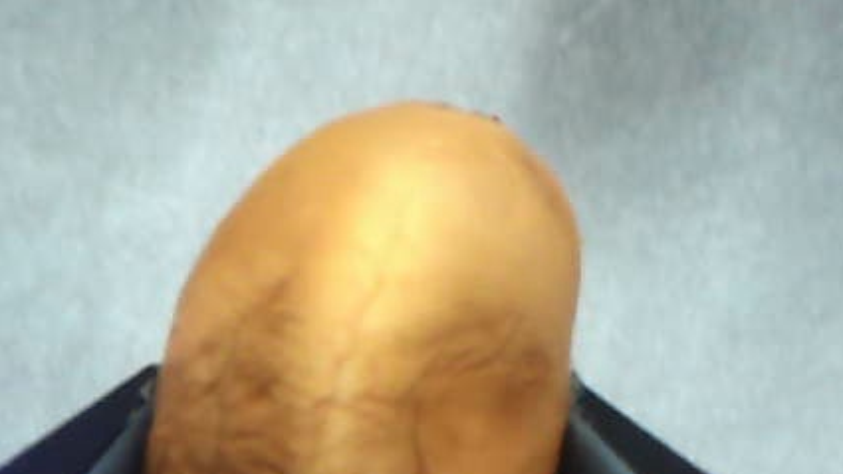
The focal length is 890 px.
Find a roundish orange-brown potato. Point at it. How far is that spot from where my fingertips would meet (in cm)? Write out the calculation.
Where the fingertips would meet: pixel (362, 387), depth ≈ 13.4 cm
Roundish orange-brown potato: pixel (367, 387), depth ≈ 9.0 cm
Ahead = object depth − fingertip depth = 9.0 − 13.4 = -4.4 cm
Right of the fingertips ≈ 0.1 cm
Down from the fingertips ≈ -0.8 cm
Distance = √(ahead² + right² + down²) = √((-4.4)² + 0.1² + (-0.8)²) = 4.5 cm
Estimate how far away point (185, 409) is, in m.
0.100
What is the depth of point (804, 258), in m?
0.275
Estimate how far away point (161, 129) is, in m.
0.293
